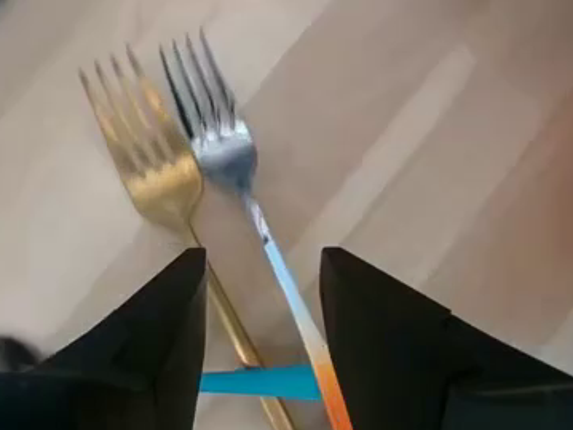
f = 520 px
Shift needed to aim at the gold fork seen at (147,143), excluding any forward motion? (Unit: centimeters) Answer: 3.5 to the left, 0.2 up
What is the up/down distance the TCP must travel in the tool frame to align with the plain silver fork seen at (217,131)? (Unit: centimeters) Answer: 0.5 up
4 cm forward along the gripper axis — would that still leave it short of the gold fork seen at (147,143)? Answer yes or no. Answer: Yes
